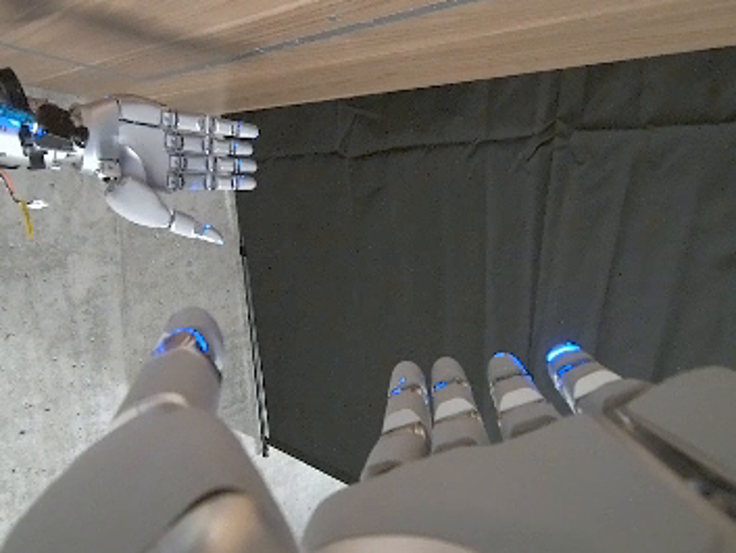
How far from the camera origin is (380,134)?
0.92 metres

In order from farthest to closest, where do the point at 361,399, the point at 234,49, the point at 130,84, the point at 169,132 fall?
the point at 361,399 > the point at 130,84 > the point at 234,49 > the point at 169,132

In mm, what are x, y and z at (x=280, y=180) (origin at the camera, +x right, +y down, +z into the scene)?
(-210, -203, 1100)

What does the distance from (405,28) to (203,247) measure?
0.79 metres

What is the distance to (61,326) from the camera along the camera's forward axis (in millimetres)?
874

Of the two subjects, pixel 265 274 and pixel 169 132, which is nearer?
pixel 169 132

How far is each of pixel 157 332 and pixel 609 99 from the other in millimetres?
974

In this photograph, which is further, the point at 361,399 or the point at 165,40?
the point at 361,399

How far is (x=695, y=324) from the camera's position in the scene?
704mm

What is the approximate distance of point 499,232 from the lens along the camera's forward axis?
0.83 metres

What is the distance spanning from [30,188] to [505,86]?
84.7 cm

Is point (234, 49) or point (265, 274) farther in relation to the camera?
point (265, 274)

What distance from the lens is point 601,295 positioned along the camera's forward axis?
0.76m

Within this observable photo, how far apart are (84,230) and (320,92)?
1.772 feet

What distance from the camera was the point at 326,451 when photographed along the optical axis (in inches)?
47.29

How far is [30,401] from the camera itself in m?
0.83

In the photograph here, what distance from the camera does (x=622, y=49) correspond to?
1.942ft

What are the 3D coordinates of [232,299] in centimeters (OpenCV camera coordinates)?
(-37.2, 6.0, 123.3)

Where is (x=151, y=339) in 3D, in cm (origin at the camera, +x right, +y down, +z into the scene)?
(-51.5, 13.7, 104.5)

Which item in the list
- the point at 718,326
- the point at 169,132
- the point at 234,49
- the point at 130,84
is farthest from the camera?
the point at 130,84

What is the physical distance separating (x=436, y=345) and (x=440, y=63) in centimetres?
48.9

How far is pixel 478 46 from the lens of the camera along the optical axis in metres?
0.58

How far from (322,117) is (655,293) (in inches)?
26.30
